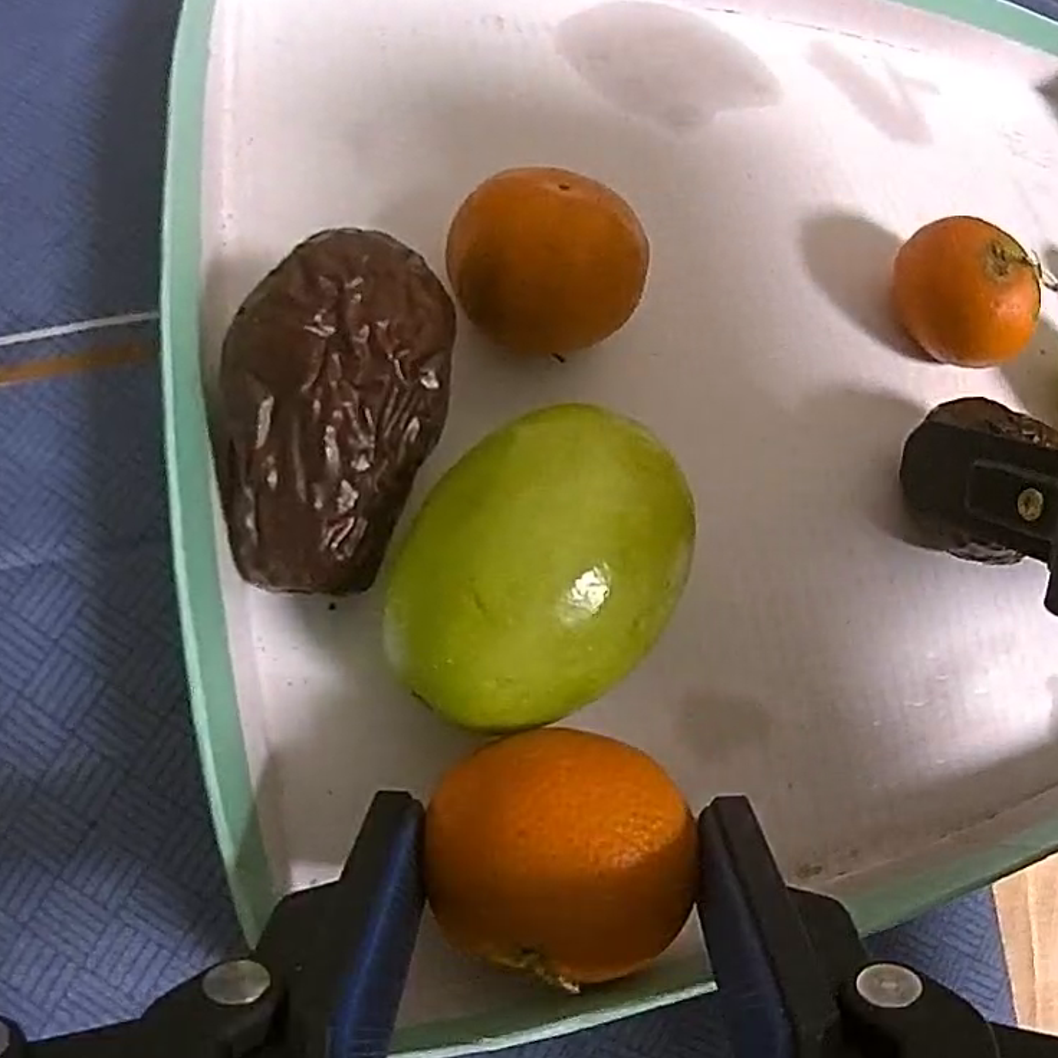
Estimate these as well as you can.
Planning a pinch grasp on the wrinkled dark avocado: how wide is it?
~3.5 centimeters
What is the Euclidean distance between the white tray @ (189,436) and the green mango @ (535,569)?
~5.2 centimeters
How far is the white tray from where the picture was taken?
~11.6 centimeters
